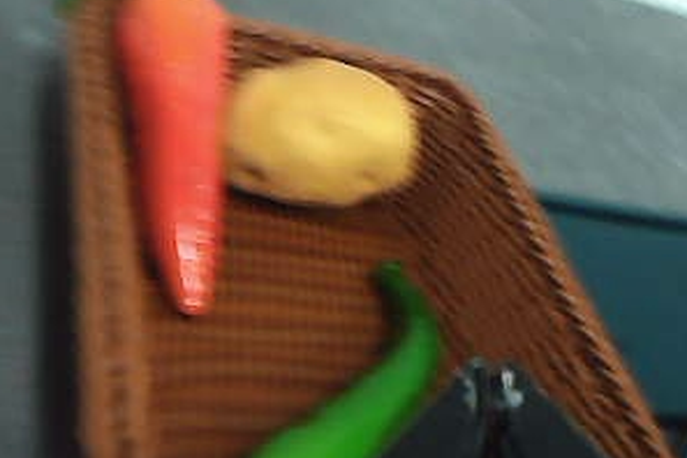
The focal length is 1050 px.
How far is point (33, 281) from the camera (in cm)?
38.5
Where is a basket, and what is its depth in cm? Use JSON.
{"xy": [301, 324], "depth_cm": 41.6}
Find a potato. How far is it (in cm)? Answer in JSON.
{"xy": [322, 133], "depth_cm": 43.7}
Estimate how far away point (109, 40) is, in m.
0.42
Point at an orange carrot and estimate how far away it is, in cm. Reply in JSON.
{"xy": [176, 135], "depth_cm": 40.2}
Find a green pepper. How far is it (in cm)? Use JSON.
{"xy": [341, 424], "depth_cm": 34.1}
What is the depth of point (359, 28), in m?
0.67
